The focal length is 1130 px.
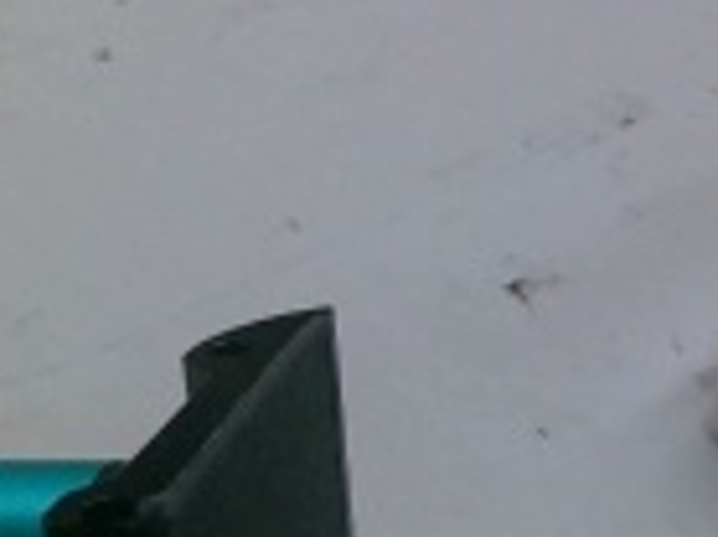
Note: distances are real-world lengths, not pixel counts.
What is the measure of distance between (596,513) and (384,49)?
181 millimetres

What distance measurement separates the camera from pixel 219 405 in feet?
0.293

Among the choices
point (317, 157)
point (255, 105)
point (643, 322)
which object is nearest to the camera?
point (643, 322)

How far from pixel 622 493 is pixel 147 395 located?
97 mm

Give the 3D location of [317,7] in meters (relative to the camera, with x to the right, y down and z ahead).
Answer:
(-0.010, -0.080, 0.365)

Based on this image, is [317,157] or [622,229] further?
[317,157]

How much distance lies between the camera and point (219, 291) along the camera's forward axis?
26.1 centimetres

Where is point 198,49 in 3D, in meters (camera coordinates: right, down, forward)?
(-0.043, -0.062, 0.347)

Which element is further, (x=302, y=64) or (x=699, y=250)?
(x=302, y=64)

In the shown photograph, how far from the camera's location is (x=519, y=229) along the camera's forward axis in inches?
10.63

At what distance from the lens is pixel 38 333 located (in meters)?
0.256

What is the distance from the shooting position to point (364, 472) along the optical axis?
21.6cm

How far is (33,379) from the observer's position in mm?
245

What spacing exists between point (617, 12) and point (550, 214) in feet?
0.354

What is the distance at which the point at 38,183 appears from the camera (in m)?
0.299

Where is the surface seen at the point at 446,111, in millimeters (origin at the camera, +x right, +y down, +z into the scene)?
(25, -43, 313)

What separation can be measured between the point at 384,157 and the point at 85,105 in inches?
3.31

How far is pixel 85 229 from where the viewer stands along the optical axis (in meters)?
0.283

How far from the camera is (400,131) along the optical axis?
0.307 m

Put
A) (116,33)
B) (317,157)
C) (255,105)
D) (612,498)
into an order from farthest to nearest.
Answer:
(116,33)
(255,105)
(317,157)
(612,498)

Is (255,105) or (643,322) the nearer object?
(643,322)

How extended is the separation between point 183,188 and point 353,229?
45 millimetres

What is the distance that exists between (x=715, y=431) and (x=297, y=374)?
0.134 m
